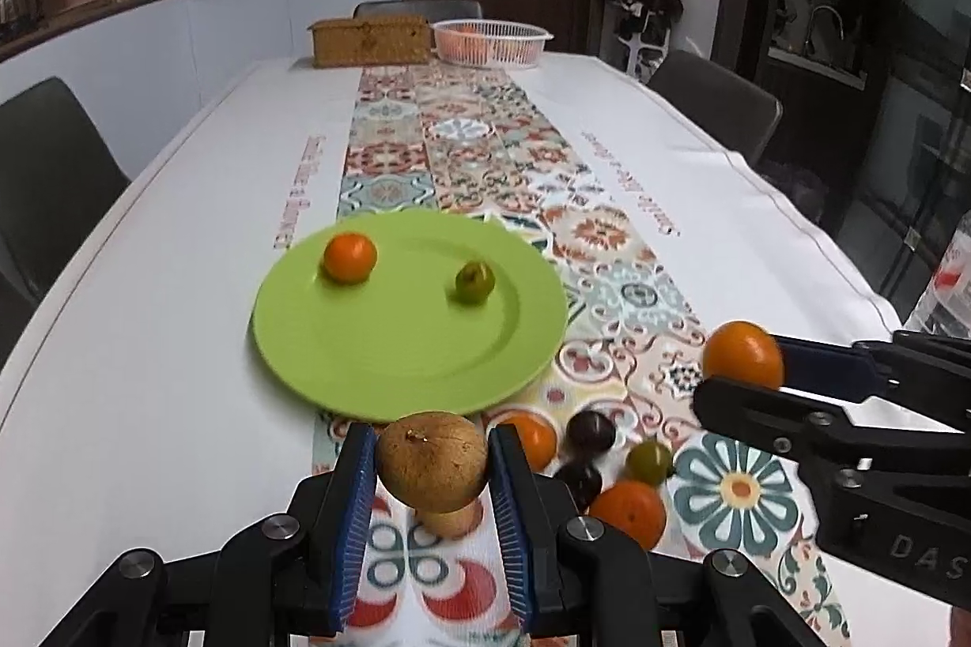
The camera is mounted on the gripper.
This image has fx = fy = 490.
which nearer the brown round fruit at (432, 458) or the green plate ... the brown round fruit
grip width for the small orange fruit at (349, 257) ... 4.2 centimeters
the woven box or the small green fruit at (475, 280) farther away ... the woven box
